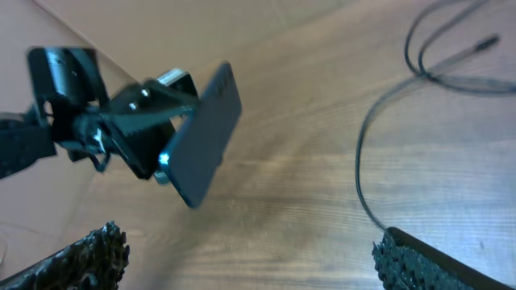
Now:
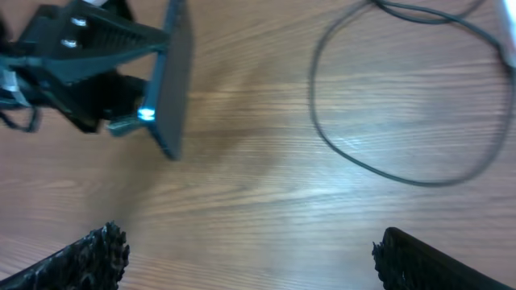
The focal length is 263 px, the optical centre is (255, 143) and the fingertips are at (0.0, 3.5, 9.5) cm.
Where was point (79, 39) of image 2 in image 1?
[140, 102]
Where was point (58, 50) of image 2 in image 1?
[124, 110]
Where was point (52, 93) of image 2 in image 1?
[116, 142]
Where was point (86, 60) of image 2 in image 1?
[138, 116]
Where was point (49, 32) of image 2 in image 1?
[124, 98]
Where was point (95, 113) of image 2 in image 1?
[149, 163]
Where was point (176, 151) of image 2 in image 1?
[197, 197]
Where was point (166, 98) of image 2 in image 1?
[187, 148]
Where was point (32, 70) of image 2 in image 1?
[107, 124]
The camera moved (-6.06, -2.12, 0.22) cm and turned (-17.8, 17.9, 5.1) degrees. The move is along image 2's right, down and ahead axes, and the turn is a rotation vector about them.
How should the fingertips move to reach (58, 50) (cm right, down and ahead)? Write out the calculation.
Same point in image 1: (124, 110)
Lens distortion: small
With the camera's turn undone = (124, 110) rotated by (17.8, -17.9, -5.1) degrees = (-34, 19)
Disparity in x = -34 - 58 = -92 px
Pixels from centre = -34 - 255 = -289 px
Depth = (focal length × move right - pixels from centre × move ahead) / disparity = (263 × (-6.06) - (-289) × 0.22) / (-92) = (-1593.78 - (-63.58)) / (-92) = -1530.2 / (-92) = 16.6 cm
Right of the camera ≈ -12.7 cm
Down from the camera ≈ -6.0 cm
From the fingertips = (right, down, depth) - fingertips = (-12.7, -6.0, 16.6) - (0.0, 3.5, 9.5) = (-12.7, -9.5, 7.1) cm
Is that point where the fingertips would close? no
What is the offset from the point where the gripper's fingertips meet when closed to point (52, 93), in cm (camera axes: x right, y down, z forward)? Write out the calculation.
Same point in image 1: (116, 142)
Lens distortion: small
With the camera's turn undone = (116, 142) rotated by (17.8, -17.9, -5.1) degrees = (-31, 66)
Disparity in x = -31 - 52 = -83 px
Pixels from centre = -31 - 255 = -286 px
Depth = (focal length × move right - pixels from centre × move ahead) / disparity = (263 × (-6.06) - (-286) × 0.22) / (-83) = (-1593.78 - (-62.92)) / (-83) = -1530.86 / (-83) = 18.4 cm
Right of the camera ≈ -14.5 cm
Down from the camera ≈ -3.6 cm
From the fingertips = (right, down, depth) - fingertips = (-14.5, -3.6, 18.4) - (0.0, 3.5, 9.5) = (-14.5, -7.1, 8.9) cm
Is that point where the fingertips would close? no
